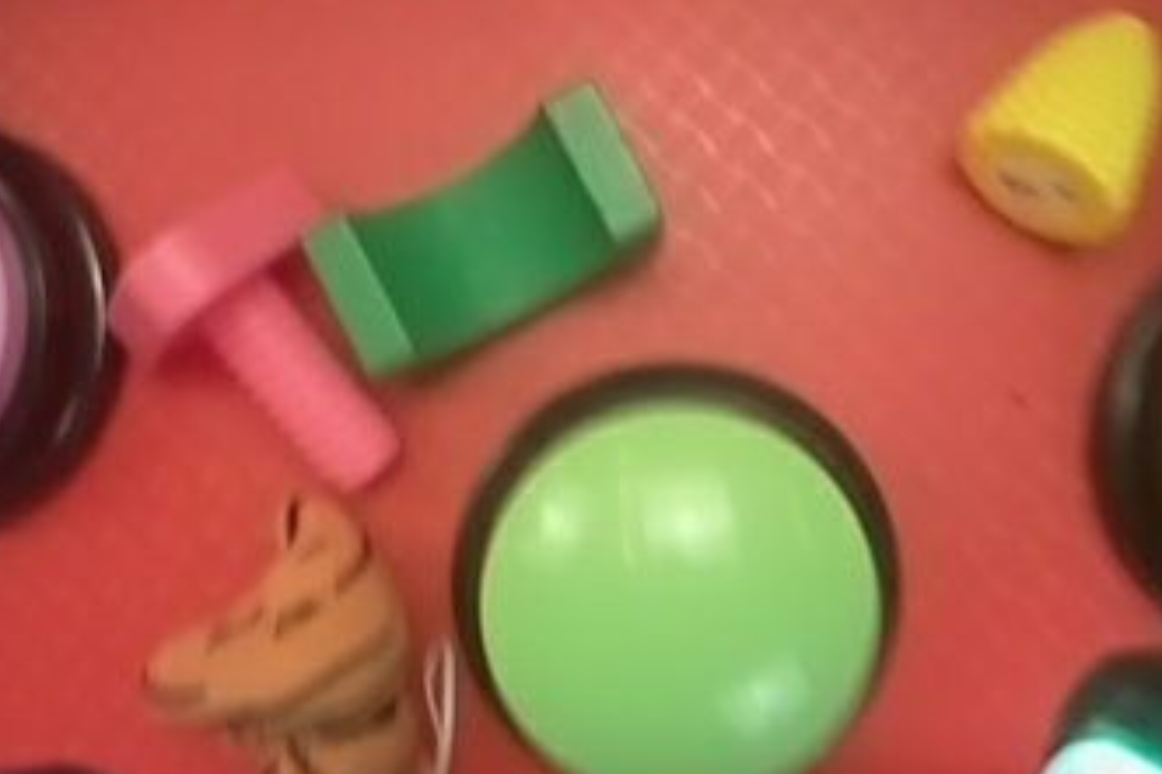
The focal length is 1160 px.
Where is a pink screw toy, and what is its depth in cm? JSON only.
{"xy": [197, 285], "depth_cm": 19.2}
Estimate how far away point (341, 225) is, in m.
0.202
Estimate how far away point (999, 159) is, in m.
0.209
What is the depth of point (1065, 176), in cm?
20.2
